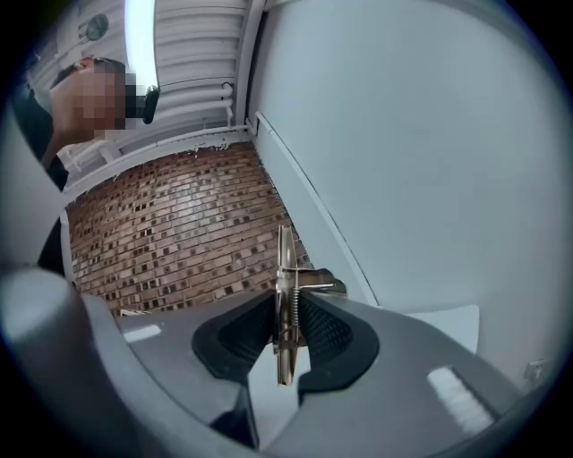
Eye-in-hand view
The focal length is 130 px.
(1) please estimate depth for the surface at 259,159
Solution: around 124.1 centimeters
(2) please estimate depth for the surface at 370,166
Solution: around 38.6 centimeters
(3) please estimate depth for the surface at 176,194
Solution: around 86.5 centimeters
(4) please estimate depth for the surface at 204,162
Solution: around 106.0 centimeters
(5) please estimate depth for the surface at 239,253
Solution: around 83.3 centimeters
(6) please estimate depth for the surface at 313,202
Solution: around 71.4 centimeters
